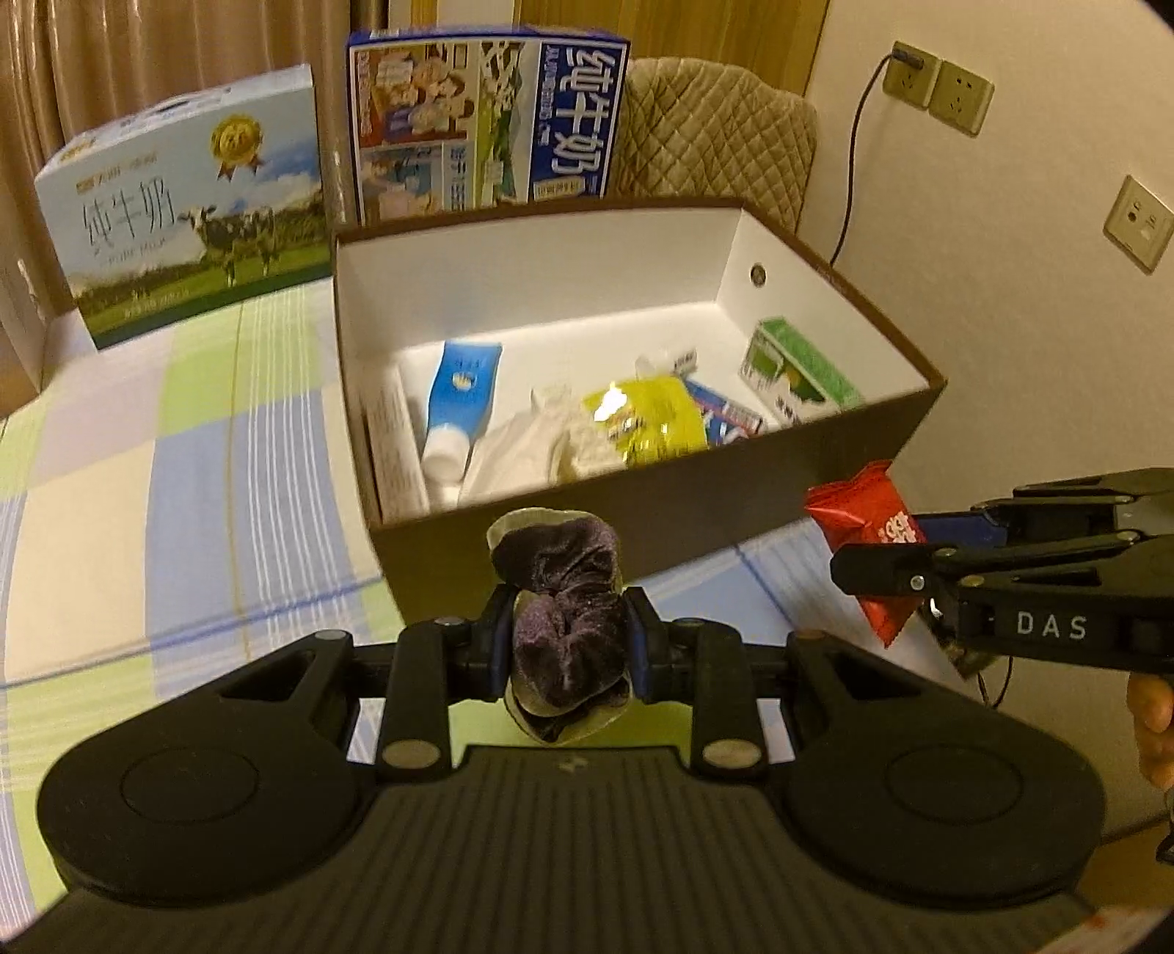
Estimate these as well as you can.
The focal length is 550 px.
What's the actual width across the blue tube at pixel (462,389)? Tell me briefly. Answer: Looks like 40 millimeters.
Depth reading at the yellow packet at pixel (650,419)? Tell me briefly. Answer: Depth: 348 millimeters.
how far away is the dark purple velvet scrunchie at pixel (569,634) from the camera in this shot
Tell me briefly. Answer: Roughly 130 millimeters.
